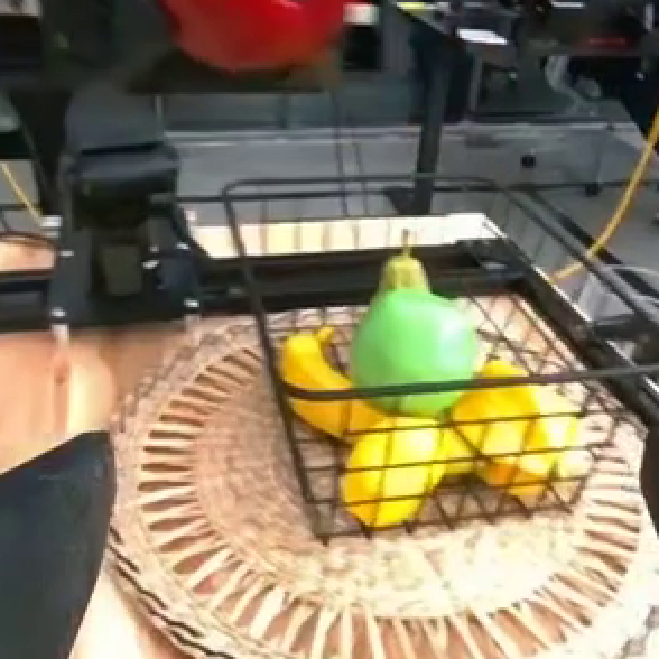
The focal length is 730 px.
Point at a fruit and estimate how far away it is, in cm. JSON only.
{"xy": [518, 422], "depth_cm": 43.5}
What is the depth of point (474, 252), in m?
0.72
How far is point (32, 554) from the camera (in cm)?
8.1
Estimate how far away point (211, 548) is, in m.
0.41
